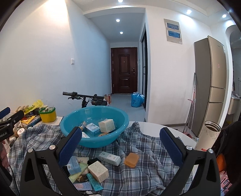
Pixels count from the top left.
1. If I drew a straight line from the plaid cloth at pixel [135, 173] to the blue plastic basin at pixel [93, 141], how long would it be (millimeters)? A rough figure will do.
175
2. Distance from camera to the blue plastic basin at pixel [93, 141]: does it exceed 200 mm?
yes
3. Guess how far the white box at pixel [110, 158] is from the lens. [millimeters] A rough figure will do.
272
4. So how far is point [47, 72] from the white box at pixel [110, 158] (millimeters)? A rough figure will do.
1087
5. Find the real distance, not the image one, between the yellow tub at pixel [47, 115] and the orange case at pixel [131, 160]. [millimeters] A rough figure will do.
616
